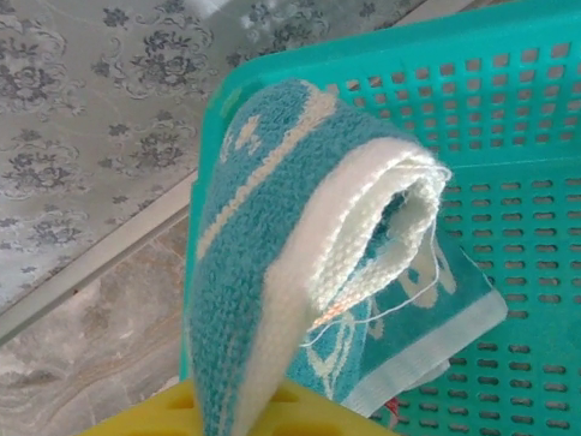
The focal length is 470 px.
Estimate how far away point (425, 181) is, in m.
0.076
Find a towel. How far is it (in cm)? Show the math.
Location: (324, 193)
Edges: (190, 349), (380, 120)
Apparent size = sqrt((380 - 190)^2 + (349 - 120)^2) = 298 px
Real size: about 4.7 cm
Depth = focal length * real size / apparent size = 470 * 4.7 / 298 = 7.4 cm
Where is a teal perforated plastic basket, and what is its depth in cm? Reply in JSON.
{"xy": [498, 85], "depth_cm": 21.5}
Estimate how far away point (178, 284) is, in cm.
36.3
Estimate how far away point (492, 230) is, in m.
0.265
